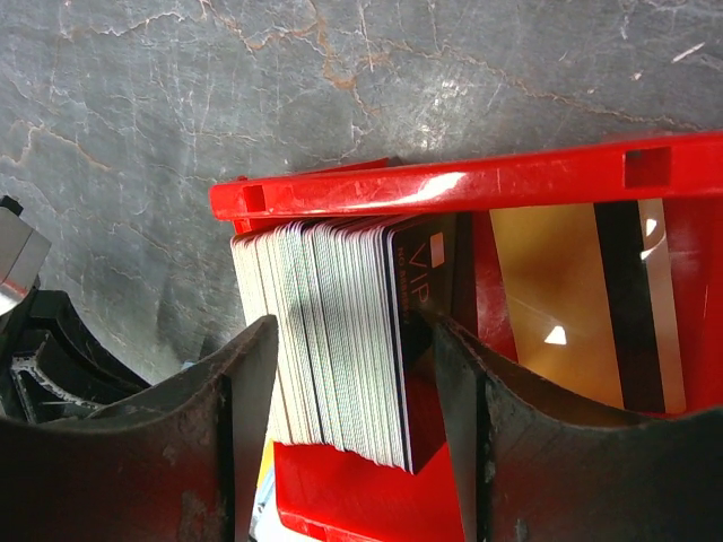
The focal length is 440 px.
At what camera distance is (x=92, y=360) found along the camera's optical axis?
235mm

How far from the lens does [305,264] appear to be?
14.5 centimetres

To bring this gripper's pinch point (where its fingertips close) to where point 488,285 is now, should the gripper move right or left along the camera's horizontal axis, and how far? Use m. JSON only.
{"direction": "right", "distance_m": 0.053}

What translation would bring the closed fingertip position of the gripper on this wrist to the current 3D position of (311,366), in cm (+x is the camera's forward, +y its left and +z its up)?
(0.8, 1.5, -1.6)

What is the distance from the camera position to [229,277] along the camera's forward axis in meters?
0.244

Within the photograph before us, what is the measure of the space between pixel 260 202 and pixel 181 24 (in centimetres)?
14.8

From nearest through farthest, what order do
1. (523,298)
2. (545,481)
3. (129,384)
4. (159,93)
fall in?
(545,481) → (523,298) → (159,93) → (129,384)

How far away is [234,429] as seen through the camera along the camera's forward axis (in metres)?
0.095

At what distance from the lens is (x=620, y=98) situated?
5.49 inches

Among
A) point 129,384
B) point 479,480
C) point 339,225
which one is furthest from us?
point 129,384

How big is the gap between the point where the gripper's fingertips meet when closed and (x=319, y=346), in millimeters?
14

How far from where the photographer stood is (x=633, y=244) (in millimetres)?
146

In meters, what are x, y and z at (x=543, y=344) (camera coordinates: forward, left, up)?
(0.169, -0.071, -0.028)

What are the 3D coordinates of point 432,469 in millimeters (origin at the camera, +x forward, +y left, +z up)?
(158, -26, -71)

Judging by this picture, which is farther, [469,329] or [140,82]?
[140,82]

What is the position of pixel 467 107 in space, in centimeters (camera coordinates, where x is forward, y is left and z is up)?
(16.2, -3.9, 6.0)

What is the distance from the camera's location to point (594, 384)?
0.541ft

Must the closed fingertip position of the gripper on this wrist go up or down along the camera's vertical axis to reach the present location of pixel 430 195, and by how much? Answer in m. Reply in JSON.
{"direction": "up", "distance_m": 0.034}

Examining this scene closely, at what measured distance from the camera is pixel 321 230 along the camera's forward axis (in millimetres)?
139

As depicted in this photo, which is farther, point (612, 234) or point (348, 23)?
point (348, 23)

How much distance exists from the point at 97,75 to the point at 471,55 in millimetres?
211

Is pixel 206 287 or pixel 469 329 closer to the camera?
pixel 469 329

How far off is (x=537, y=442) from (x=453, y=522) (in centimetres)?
9.1

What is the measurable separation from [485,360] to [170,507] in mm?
69

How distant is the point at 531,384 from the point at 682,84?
110 millimetres

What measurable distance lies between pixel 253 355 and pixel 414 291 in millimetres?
53

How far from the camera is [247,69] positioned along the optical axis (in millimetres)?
200
